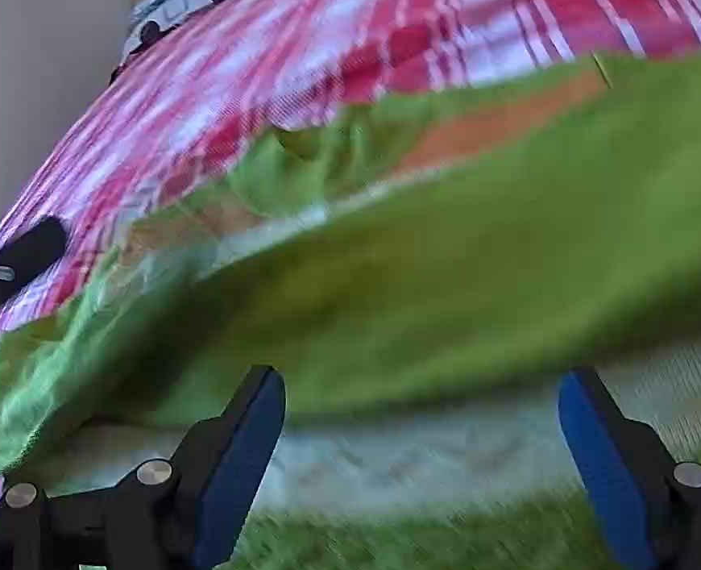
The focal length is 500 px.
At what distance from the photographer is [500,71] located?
264 mm

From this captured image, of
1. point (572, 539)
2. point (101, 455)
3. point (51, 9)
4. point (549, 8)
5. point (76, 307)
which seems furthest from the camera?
point (51, 9)

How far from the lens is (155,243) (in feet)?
1.069

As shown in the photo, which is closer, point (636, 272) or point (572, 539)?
point (572, 539)

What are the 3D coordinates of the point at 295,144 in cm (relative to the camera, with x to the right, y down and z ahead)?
(-3.7, -9.0, 31.3)

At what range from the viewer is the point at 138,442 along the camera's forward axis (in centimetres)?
21.3

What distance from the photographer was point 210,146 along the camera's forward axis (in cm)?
39.5

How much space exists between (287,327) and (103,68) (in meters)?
2.189

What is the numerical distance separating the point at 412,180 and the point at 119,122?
0.735m

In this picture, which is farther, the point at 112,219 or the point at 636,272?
the point at 112,219

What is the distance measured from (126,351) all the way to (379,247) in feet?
0.473

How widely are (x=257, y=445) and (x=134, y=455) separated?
145 millimetres

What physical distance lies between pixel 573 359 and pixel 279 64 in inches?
18.08

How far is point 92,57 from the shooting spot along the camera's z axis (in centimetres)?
181.7

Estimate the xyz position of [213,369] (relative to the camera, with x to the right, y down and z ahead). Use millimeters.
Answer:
(-61, 38, 212)

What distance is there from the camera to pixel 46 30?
67.59 inches

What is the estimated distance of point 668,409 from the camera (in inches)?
4.40

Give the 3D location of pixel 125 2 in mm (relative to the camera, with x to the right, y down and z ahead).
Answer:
(-954, -1095, 1618)

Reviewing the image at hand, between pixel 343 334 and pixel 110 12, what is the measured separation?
6.903 ft

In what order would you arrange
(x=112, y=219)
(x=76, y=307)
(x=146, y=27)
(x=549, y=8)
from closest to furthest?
1. (x=549, y=8)
2. (x=76, y=307)
3. (x=112, y=219)
4. (x=146, y=27)

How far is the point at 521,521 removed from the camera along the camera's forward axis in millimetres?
114

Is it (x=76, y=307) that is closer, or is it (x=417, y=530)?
(x=417, y=530)

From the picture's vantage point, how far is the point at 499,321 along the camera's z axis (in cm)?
14.9
